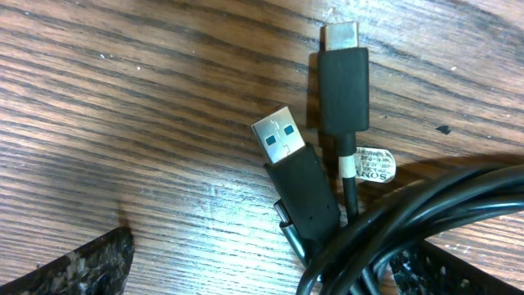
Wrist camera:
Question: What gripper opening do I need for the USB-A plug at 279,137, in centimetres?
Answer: 1.4

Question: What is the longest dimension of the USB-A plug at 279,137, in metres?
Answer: 0.042

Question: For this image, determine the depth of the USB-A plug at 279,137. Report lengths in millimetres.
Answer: 76

